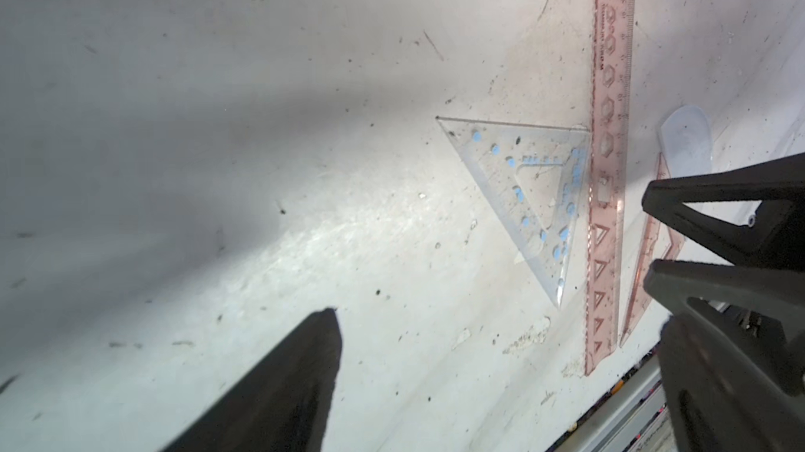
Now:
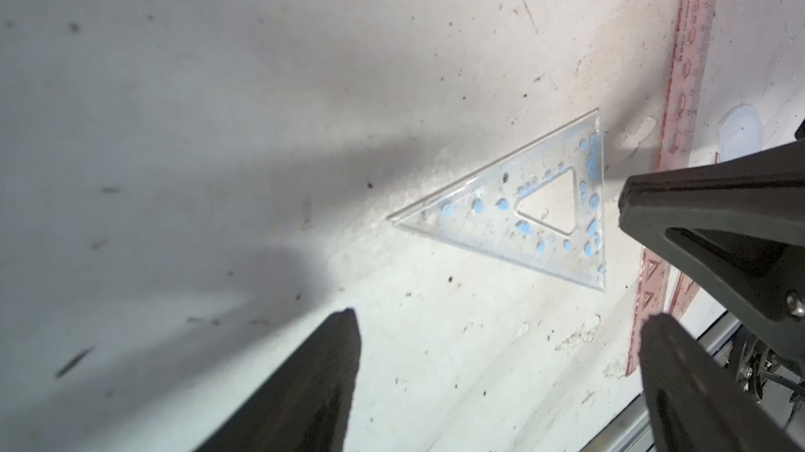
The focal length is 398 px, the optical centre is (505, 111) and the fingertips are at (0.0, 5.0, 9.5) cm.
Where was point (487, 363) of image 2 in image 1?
[428, 369]
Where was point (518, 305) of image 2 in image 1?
[456, 312]
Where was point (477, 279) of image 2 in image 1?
[407, 290]
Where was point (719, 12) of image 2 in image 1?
[641, 20]
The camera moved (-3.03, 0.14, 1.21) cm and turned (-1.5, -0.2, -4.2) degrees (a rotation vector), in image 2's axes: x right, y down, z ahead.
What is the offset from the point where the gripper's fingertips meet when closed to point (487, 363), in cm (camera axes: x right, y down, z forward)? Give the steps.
In image 1: (428, 369)
Lens distortion: small
Corrected for the turn = (428, 369) rotated by (1.5, 0.2, 4.2) degrees = (413, 348)
Parallax in x = 413 − 487 = -74 px
Pixels from centre = 413 − 505 = -92 px
Depth = (focal length × move right − pixels from centre × move ahead) ÷ parallax = (398 × (-3.03) − (-92) × 1.21) ÷ (-74) = (-1205.94 − (-111.32)) ÷ (-74) = -1094.62 ÷ (-74) = 14.8 cm
Right of the camera ≈ -0.7 cm
Down from the camera ≈ 8.8 cm
Offset = (right, down, depth) − fingertips = (-0.7, 8.8, 14.8) − (0.0, 5.0, 9.5) = (-0.7, 3.8, 5.3) cm
Is that point where the fingertips would close? no
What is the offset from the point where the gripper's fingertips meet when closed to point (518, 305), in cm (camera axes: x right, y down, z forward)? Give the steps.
In image 1: (456, 312)
Lens distortion: small
Corrected for the turn = (456, 312) rotated by (1.5, 0.2, 4.2) degrees = (444, 295)
Parallax in x = 444 − 518 = -74 px
Pixels from centre = 444 − 505 = -61 px
Depth = (focal length × move right − pixels from centre × move ahead) ÷ parallax = (398 × (-3.03) − (-61) × 1.21) ÷ (-74) = (-1205.94 − (-73.81)) ÷ (-74) = -1132.13 ÷ (-74) = 15.3 cm
Right of the camera ≈ 0.5 cm
Down from the camera ≈ 7.1 cm
Offset = (right, down, depth) − fingertips = (0.5, 7.1, 15.3) − (0.0, 5.0, 9.5) = (0.5, 2.1, 5.8) cm
Is that point where the fingertips would close? no
